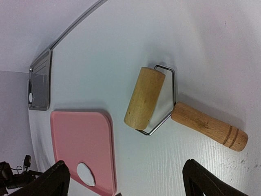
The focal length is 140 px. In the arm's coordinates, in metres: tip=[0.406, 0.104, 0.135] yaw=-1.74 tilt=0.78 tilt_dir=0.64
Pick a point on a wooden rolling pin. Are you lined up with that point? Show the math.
Wooden rolling pin: pixel (144, 97)
Spot straight below the gripper: (180, 133)
Error right in the image ~ -0.044 m
Error up in the image ~ 0.056 m
Image right, in the arm's axes = (cos(yaw), sin(yaw)) = (cos(-1.74), sin(-1.74)) = (-0.168, -0.986)
Image up, in the arm's axes = (-sin(yaw), cos(yaw)) = (0.986, -0.168)
Move = error right * image right + error up * image up = -0.044 * (-0.168, -0.986) + 0.056 * (0.986, -0.168) = (0.063, 0.034) m
Goal = tip + move = (0.406, 0.104) + (0.063, 0.034) = (0.469, 0.138) m
Distance to move = sqrt(0.063**2 + 0.034**2) = 0.072 m
Lined up (within 0.02 m)? 0.072 >= 0.02, so no
